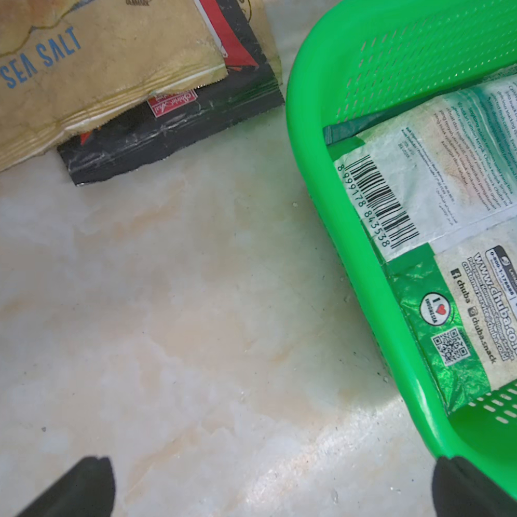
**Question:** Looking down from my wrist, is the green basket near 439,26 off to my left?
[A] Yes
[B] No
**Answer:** B

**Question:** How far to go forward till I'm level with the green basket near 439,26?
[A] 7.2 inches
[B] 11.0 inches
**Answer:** A

